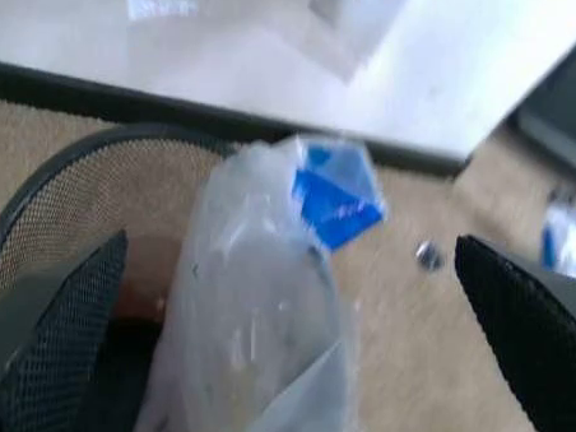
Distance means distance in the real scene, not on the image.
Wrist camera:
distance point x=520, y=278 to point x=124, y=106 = 565mm
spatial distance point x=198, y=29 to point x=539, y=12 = 480mm
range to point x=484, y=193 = 909mm
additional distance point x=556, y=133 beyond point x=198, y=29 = 457mm
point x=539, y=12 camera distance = 617mm
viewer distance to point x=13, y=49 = 485mm
